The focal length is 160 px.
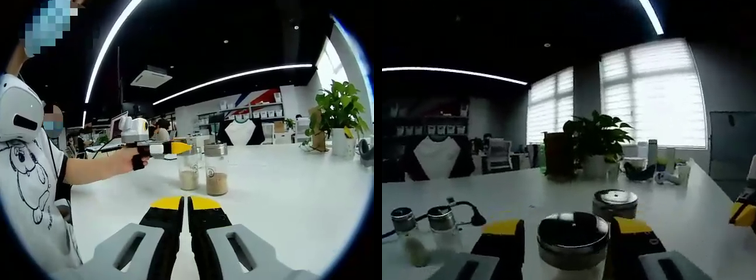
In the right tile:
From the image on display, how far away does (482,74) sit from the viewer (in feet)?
9.770

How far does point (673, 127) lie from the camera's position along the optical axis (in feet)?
6.140

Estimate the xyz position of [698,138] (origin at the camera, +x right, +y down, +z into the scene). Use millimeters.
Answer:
(1812, -62, 1600)

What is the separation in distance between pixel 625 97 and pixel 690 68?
1.249m

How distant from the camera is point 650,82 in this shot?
2095mm

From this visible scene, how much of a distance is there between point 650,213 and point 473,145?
301.6 centimetres

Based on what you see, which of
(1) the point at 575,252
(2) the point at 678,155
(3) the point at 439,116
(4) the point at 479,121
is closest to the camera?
(1) the point at 575,252

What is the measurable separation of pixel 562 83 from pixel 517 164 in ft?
6.705

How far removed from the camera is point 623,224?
8.3 centimetres

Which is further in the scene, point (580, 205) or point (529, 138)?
point (529, 138)

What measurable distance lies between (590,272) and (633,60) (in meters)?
2.879

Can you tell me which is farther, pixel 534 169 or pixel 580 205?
pixel 534 169

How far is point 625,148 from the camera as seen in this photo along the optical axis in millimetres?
2008

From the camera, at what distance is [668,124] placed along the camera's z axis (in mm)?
1928

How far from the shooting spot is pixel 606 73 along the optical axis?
2662 millimetres

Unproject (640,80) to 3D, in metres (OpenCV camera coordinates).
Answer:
(1.157, -0.996, 2.224)

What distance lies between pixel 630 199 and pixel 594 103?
2.773 metres

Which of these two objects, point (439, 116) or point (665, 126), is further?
point (439, 116)

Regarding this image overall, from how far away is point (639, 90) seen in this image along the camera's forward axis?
2.244 meters

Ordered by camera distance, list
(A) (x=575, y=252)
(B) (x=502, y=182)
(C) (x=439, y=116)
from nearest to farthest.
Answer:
(A) (x=575, y=252)
(B) (x=502, y=182)
(C) (x=439, y=116)

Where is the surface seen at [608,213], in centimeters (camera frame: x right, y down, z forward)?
(4.3, 7.7, 14.7)

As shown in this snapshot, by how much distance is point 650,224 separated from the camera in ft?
0.927

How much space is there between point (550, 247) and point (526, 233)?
0.238 m
